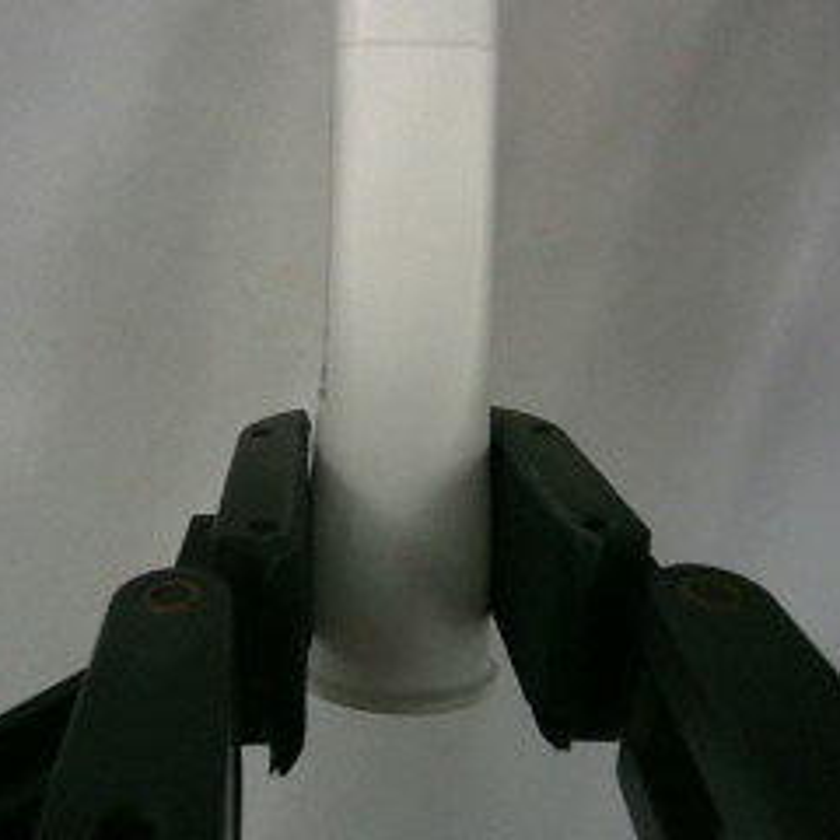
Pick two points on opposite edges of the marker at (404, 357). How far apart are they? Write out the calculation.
Actual size ~ 1.6 cm
Endpoints: (323, 357), (484, 357)
Size in the image = 484 - 323 = 161 px
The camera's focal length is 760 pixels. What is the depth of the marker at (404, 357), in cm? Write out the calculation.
Distance from the camera = focal length * actual size / size in the image = 760 * 1.6 / 161 = 7.6 cm
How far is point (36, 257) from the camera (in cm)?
15.8
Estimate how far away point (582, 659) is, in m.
0.06
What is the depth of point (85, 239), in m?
0.16
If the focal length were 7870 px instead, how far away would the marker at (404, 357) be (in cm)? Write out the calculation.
Distance from the camera = focal length * actual size / size in the image = 7870 * 1.6 / 161 = 78.2 cm
